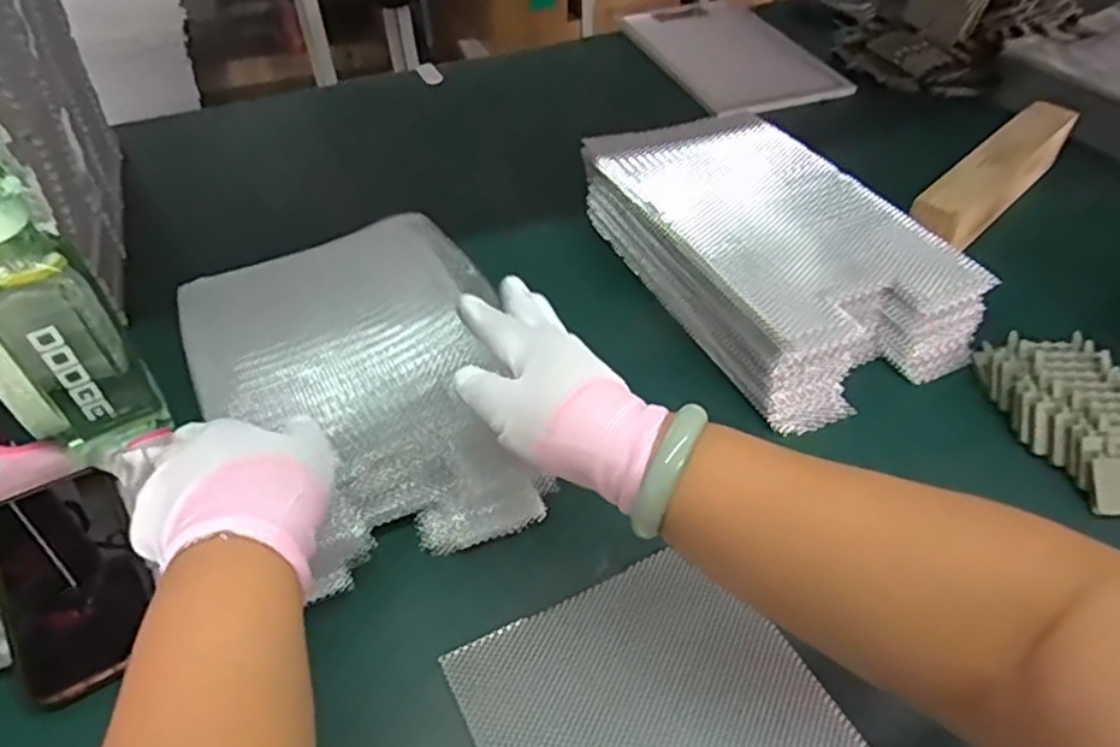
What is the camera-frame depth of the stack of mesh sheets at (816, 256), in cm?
67.0
